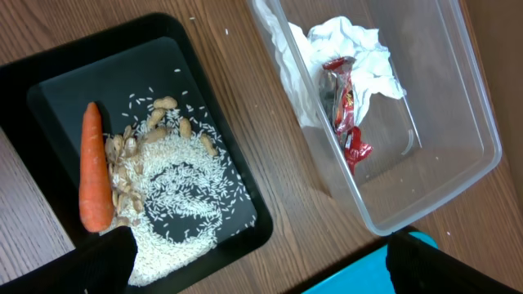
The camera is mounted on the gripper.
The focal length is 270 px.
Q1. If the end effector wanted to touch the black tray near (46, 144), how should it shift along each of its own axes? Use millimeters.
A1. 226 left, 45 down and 177 forward

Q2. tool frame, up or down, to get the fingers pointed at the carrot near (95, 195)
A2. down

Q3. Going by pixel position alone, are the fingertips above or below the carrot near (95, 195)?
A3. below

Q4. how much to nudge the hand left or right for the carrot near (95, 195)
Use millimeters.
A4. 170 left

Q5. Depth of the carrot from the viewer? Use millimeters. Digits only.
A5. 268

